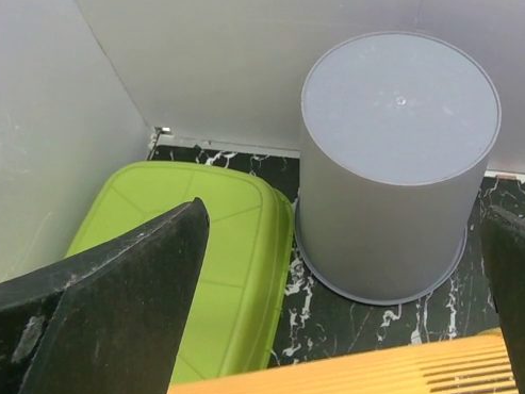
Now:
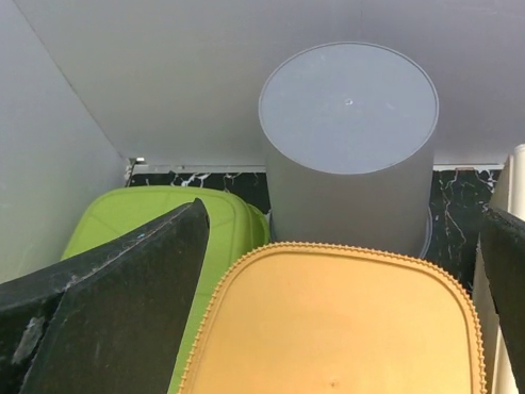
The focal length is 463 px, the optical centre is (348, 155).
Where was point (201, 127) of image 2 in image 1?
[233, 104]
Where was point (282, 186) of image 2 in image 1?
[317, 185]
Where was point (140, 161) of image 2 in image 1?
[165, 131]
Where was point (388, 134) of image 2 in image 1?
[441, 144]
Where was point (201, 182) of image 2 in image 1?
[227, 161]
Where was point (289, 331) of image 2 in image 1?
[318, 366]
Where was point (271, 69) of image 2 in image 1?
[314, 52]
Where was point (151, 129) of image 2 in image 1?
[181, 100]
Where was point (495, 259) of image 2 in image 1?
on the gripper
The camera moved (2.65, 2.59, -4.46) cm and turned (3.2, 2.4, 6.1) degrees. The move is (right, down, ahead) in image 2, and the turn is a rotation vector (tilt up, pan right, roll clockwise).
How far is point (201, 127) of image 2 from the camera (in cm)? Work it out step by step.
Match in image 1: (233, 104)
Lens distortion: small
With the camera's turn undone = (233, 104) rotated by (-3.2, -2.4, -6.1) degrees = (209, 143)
Disparity in y = 143 - 127 = 16 px
Pixels from centre = 143 - 155 = -12 px
Depth = (focal length * move down - pixels from centre * move ahead) / disparity = (463 * 2.59 - (-12) * (-4.46)) / 16 = (1199.17 - 53.52) / 16 = 1145.65 / 16 = 71.6 cm
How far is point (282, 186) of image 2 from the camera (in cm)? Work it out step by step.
Match in image 1: (317, 185)
Lens distortion: small
With the camera's turn undone = (317, 185) rotated by (-3.2, -2.4, -6.1) degrees = (302, 215)
Disparity in y = 215 - 186 = 29 px
Pixels from centre = 215 - 155 = 60 px
Depth = (focal length * move down - pixels from centre * move ahead) / disparity = (463 * 2.59 - 60 * (-4.46)) / 29 = (1199.17 - (-267.6)) / 29 = 1466.77 / 29 = 50.6 cm
